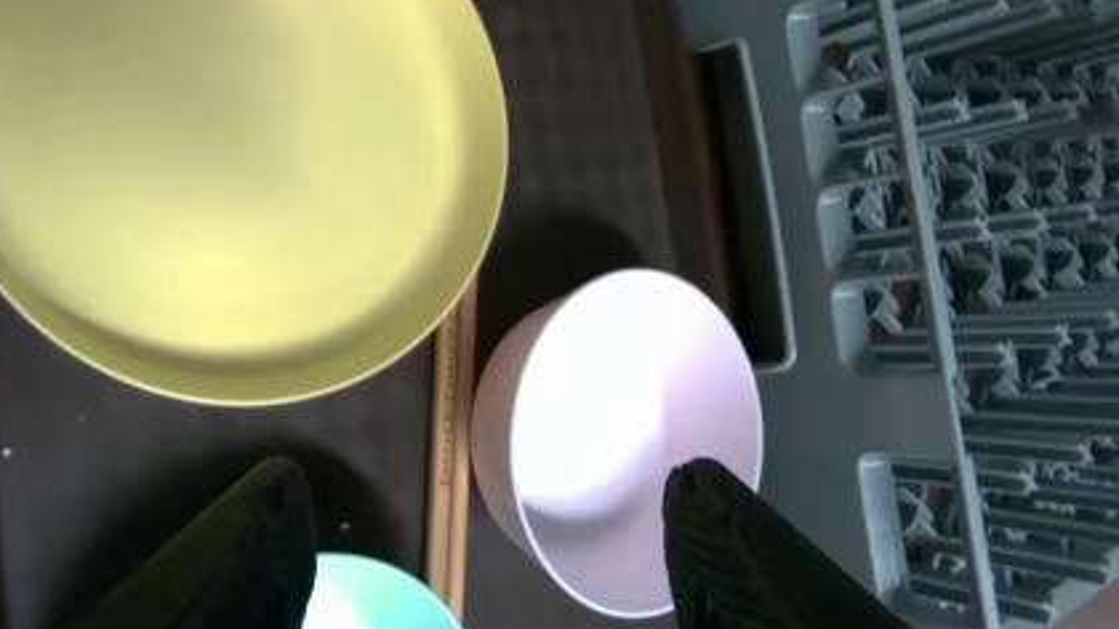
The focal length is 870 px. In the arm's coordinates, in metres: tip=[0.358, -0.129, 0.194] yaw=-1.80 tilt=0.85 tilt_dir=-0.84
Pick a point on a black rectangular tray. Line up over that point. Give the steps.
Black rectangular tray: at (81, 462)
Spot straight below the gripper: (116, 424)
Error right in the picture ~ -0.009 m
Error up in the picture ~ -0.011 m
Picture right, in the arm's axes = (cos(yaw), sin(yaw)) = (cos(-1.80), sin(-1.80)) = (-0.227, -0.974)
Picture up, in the arm's axes = (-sin(yaw), cos(yaw)) = (0.974, -0.227)
Move = error right * picture right + error up * picture up = -0.009 * (-0.227, -0.974) + (-0.011) * (0.974, -0.227) = (-0.009, 0.011) m
New position = tip + move = (0.358, -0.129) + (-0.009, 0.011) = (0.349, -0.118) m
Distance to move = sqrt((-0.009)**2 + 0.011**2) = 0.014 m
Lined up before the move (within 0.02 m)? 0.014 < 0.02, so yes
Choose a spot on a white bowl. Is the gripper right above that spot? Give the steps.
White bowl: at (619, 385)
Spot straight below the gripper: (116, 424)
Error right in the picture ~ 0.189 m
Error up in the picture ~ 0.013 m
Picture right, in the arm's axes = (cos(yaw), sin(yaw)) = (cos(-1.80), sin(-1.80)) = (-0.227, -0.974)
Picture up, in the arm's axes = (-sin(yaw), cos(yaw)) = (0.974, -0.227)
Move = error right * picture right + error up * picture up = 0.189 * (-0.227, -0.974) + 0.013 * (0.974, -0.227) = (-0.030, -0.187) m
New position = tip + move = (0.358, -0.129) + (-0.030, -0.187) = (0.328, -0.316) m
Distance to move = sqrt((-0.030)**2 + (-0.187)**2) = 0.189 m
Lined up (within 0.02 m)? 0.189 >= 0.02, so no
